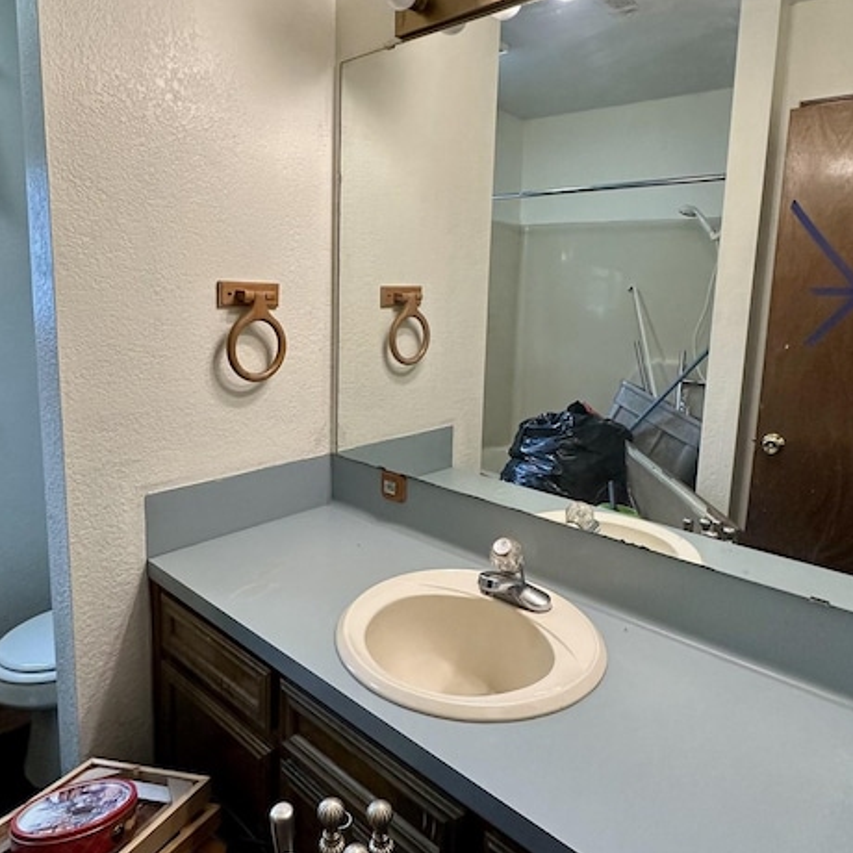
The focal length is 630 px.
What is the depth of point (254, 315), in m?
1.45
